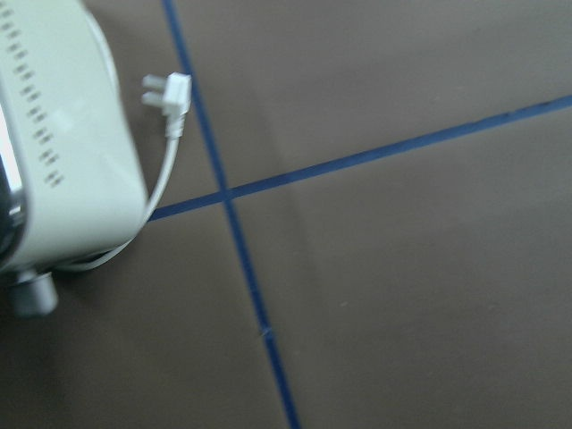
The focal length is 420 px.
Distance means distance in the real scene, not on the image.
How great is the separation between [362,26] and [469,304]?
10.41 inches

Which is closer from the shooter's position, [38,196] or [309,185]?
[38,196]

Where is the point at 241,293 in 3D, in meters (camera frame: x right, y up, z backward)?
(-0.041, -0.071, -0.385)

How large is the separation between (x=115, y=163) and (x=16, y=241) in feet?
0.394

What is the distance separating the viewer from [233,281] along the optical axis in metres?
0.385

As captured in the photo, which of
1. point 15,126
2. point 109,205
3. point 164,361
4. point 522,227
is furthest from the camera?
point 164,361

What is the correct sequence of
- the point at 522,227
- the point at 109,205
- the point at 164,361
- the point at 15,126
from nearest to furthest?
the point at 15,126 → the point at 109,205 → the point at 522,227 → the point at 164,361

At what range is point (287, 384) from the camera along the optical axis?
0.384 meters

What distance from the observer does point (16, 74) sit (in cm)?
23.2

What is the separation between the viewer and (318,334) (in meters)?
0.380

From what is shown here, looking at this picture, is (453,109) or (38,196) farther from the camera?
(453,109)

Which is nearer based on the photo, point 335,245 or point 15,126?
point 15,126

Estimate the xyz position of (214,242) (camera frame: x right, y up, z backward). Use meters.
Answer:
(-0.066, -0.024, -0.385)

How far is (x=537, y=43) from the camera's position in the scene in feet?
1.173

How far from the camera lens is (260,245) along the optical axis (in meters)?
0.382

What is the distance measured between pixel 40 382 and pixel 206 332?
0.173m

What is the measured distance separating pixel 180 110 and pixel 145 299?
0.178m

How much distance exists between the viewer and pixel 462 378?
14.61 inches

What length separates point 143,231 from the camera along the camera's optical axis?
0.390 m

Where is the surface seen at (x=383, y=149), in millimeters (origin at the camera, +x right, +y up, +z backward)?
(87, 60, -371)

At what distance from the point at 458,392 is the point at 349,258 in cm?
15.4

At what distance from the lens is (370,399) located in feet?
1.241

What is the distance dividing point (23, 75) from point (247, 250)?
8.54 inches
